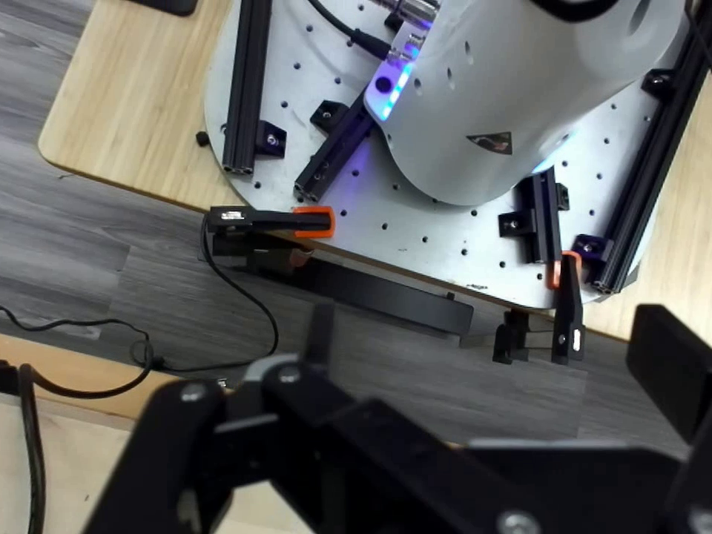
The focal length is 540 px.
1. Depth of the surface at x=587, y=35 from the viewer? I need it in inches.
The surface at x=587, y=35 sits about 10.6 in away.
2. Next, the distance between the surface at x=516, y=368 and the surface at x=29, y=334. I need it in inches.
The distance is about 48.0 in.
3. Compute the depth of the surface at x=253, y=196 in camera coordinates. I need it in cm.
49.0 cm.
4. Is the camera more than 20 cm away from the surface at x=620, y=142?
yes
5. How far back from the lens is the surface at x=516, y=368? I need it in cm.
I'd estimate 146.5 cm.
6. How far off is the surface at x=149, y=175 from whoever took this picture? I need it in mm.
Around 485 mm.
